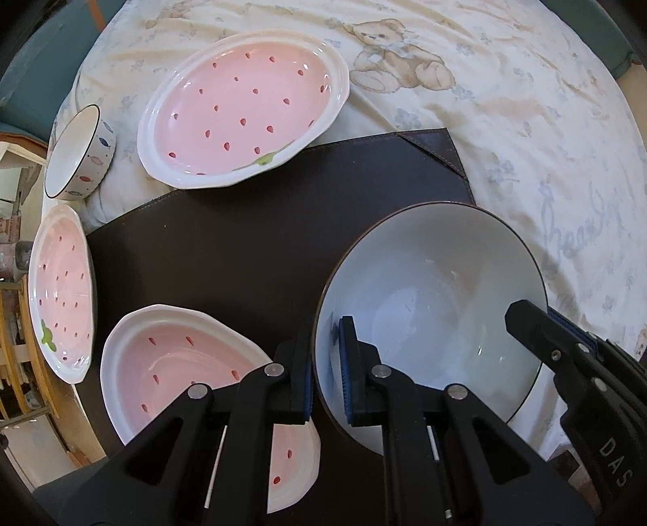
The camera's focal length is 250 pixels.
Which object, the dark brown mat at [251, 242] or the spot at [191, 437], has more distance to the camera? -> The dark brown mat at [251, 242].
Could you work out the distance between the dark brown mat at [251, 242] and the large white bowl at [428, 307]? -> About 0.127 m.
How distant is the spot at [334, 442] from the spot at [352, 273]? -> About 0.154 m.
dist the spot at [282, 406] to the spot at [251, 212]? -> About 0.144 m.
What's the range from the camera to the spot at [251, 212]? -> About 0.177 m.
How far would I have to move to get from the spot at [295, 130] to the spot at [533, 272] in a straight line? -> About 0.193 m.
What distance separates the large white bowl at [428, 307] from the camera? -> About 0.128 m.
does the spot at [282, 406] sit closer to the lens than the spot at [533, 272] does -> Yes.
